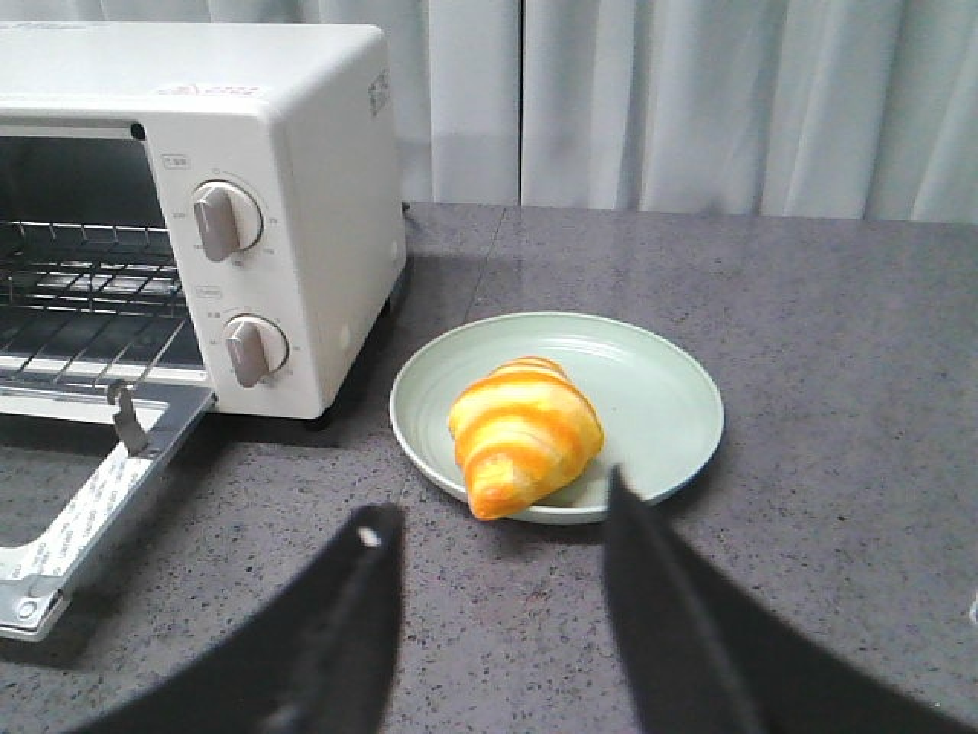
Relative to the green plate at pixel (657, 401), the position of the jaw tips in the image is lower.
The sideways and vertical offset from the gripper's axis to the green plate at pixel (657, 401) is 0.103 metres right and 0.125 metres down.
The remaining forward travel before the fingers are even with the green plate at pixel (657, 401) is 0.334 metres.
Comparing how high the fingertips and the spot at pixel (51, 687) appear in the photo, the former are higher.
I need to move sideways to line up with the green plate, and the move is 0.103 metres right.
